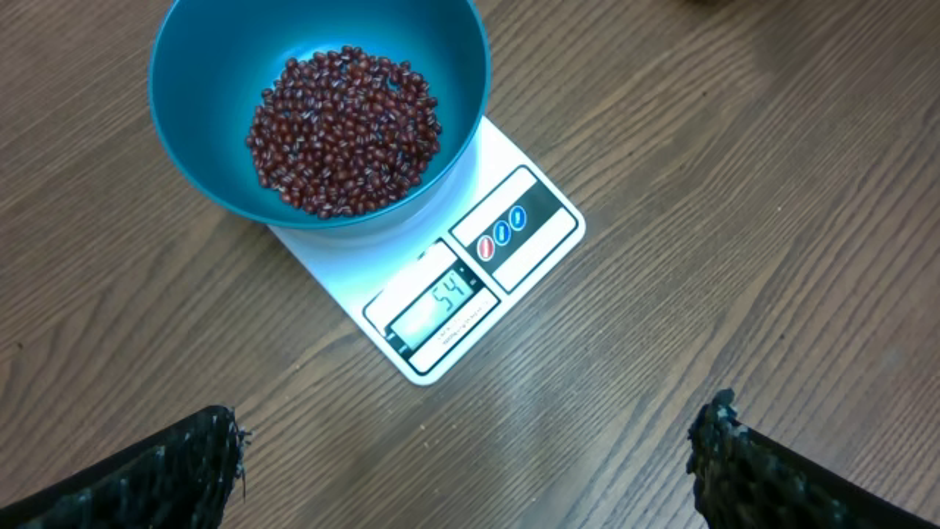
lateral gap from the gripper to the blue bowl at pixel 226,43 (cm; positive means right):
-13.8
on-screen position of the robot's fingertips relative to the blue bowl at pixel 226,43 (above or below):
below
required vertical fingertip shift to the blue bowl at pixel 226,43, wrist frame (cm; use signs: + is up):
6.7
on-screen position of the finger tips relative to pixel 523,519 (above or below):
above
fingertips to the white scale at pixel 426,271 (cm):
20.6
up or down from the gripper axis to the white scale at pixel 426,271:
down
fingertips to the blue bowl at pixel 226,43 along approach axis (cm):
22.5
